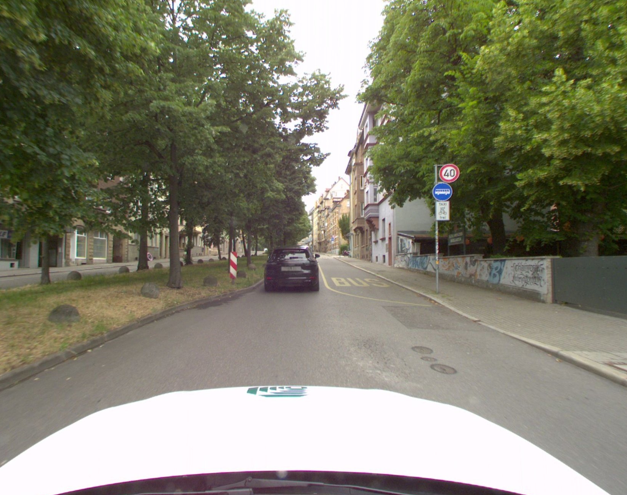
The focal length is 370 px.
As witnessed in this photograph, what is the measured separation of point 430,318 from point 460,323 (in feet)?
2.24

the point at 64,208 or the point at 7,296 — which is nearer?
the point at 64,208

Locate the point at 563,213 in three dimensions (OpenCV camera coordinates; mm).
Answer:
(7037, -970, 11469)

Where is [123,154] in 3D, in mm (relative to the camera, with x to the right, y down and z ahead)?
(-4880, -2335, 8932)

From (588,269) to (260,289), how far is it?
9.49m

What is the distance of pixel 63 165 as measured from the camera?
5176 mm

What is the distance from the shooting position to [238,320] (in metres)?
7.73

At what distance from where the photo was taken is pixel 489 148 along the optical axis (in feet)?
40.6

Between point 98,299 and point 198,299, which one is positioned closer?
point 98,299

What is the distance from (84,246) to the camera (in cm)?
2933

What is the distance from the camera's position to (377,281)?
673 inches

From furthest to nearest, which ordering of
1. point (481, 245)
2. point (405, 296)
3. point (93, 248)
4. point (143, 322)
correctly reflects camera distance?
1. point (93, 248)
2. point (481, 245)
3. point (405, 296)
4. point (143, 322)

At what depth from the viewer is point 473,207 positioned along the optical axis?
16.7 m

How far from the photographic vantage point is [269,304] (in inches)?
396

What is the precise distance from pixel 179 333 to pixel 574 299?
9.10m

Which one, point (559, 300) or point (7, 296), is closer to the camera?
point (7, 296)

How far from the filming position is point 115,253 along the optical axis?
1410 inches

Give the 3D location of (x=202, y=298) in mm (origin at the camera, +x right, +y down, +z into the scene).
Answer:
(-3291, 1474, 10494)

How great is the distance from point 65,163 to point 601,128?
11.0m

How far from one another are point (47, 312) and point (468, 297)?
10.8m

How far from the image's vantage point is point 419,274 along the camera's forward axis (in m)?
20.4

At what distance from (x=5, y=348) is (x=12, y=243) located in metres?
2.45

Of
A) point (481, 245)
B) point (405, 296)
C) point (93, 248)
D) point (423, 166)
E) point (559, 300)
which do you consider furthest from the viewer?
point (93, 248)
